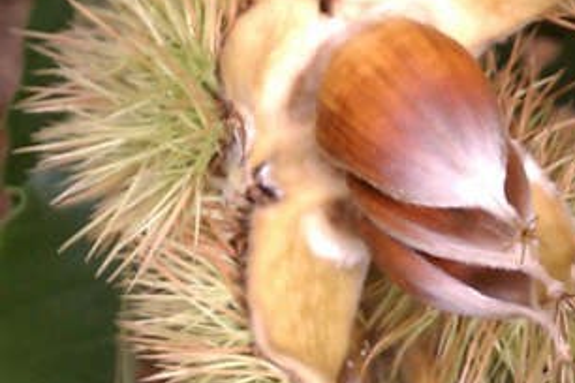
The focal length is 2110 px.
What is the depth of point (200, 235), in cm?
25.4
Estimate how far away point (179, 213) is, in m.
0.252
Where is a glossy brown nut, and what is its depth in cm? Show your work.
Location: (414, 119)
Endpoints: (337, 45), (515, 214)
Size in the image = √((515 − 337)² + (214 − 45)²) = 245 px
Real size ≈ 2.8 cm
Depth = focal length × real size / size in the image = 2110 × 2.8 / 245 = 24.1 cm
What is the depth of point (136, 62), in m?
0.251
